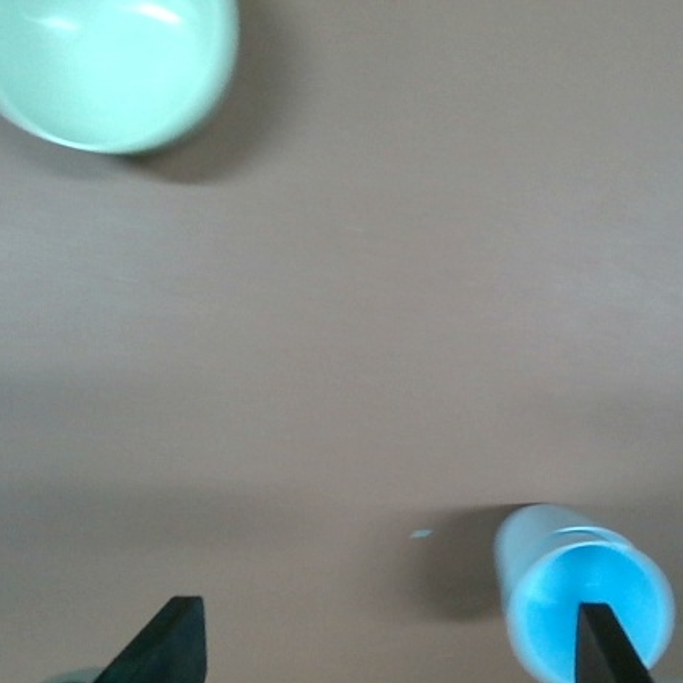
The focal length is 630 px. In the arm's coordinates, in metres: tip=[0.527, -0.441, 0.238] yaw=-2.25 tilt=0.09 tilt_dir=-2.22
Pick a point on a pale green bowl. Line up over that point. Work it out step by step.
Pale green bowl: pixel (91, 67)
Spot straight below the gripper: (382, 461)
Gap right in the image ≈ -0.159 m
Gap up in the image ≈ 0.237 m
Image right, in the arm's axes = (cos(yaw), sin(yaw)) = (cos(-2.25), sin(-2.25)) = (-0.628, -0.778)
Image up, in the arm's axes = (-sin(yaw), cos(yaw)) = (0.778, -0.628)
Move = gap right · image right + gap up · image up = -0.159 · (-0.628, -0.778) + 0.237 · (0.778, -0.628) = (0.284, -0.025) m
New position = tip + move = (0.527, -0.441) + (0.284, -0.025) = (0.811, -0.466) m
Distance to move = √(0.284² + (-0.025)²) = 0.285 m
Lined up before the move (within 0.02 m)? 0.285 ≥ 0.02, so no
